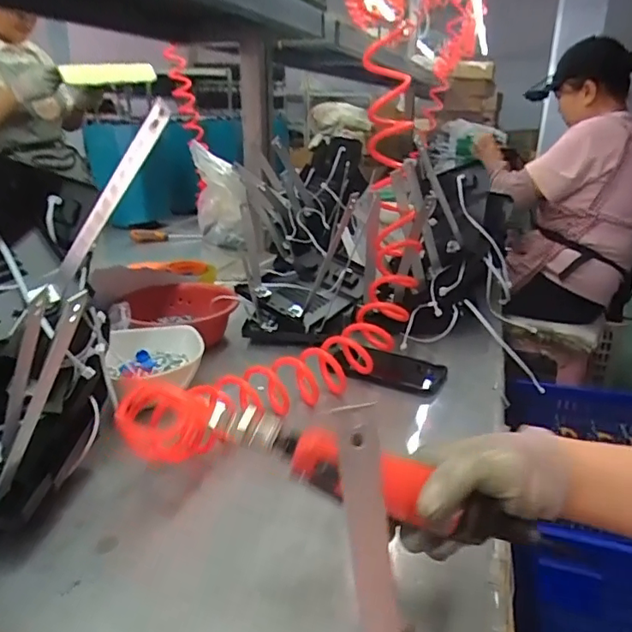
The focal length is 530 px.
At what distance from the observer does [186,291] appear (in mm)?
944

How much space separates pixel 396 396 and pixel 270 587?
334 mm

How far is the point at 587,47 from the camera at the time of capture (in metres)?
1.21

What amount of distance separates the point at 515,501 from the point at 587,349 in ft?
4.38

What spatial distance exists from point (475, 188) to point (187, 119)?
146.9 centimetres

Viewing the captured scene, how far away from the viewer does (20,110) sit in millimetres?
1862

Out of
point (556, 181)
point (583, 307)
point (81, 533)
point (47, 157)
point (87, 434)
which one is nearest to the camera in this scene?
point (81, 533)

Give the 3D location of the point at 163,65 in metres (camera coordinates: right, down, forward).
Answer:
(-0.750, -1.228, 2.620)

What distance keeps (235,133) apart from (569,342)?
5.776 ft

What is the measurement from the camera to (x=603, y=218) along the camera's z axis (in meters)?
1.43

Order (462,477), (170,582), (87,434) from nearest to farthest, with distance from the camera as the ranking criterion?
(462,477), (170,582), (87,434)

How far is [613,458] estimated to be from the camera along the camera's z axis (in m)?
0.39

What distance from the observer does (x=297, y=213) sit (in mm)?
1144

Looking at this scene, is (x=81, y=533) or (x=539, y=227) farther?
(x=539, y=227)

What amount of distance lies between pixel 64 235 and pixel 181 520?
1.043 ft

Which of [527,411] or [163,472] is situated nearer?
[163,472]

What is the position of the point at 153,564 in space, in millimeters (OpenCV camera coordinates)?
(-136, 208, 447)

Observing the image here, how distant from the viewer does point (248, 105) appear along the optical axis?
4.906 feet

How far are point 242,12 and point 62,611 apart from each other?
4.062 feet

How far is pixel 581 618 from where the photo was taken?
1.07 metres

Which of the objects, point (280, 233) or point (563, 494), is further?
point (280, 233)

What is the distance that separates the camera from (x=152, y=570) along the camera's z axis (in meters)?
0.44

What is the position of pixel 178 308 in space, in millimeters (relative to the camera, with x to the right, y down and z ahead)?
(-249, -13, 970)
